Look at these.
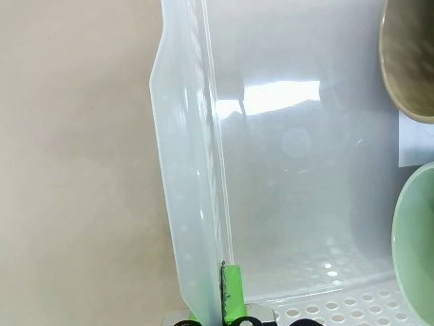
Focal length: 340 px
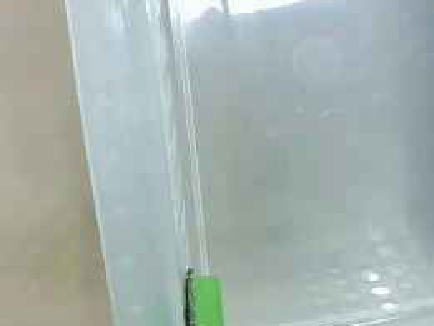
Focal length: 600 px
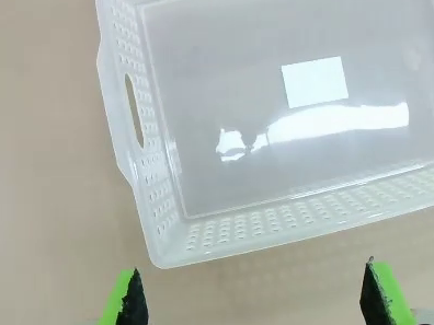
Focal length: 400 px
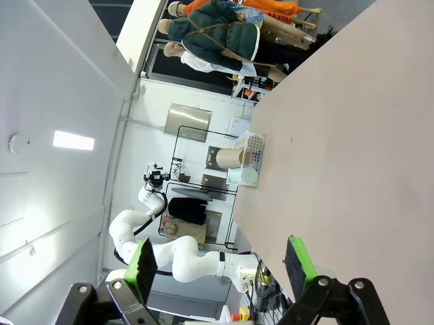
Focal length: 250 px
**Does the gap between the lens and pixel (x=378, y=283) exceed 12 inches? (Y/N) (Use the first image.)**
N.

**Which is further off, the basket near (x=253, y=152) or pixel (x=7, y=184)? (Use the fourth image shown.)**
Pixel (x=7, y=184).

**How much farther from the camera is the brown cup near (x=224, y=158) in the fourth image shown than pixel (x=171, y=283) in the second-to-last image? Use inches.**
24.8 inches.

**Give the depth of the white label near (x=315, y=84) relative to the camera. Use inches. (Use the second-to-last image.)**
Approximately 12.2 inches.

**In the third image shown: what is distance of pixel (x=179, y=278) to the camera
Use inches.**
Approximately 13.0 inches.

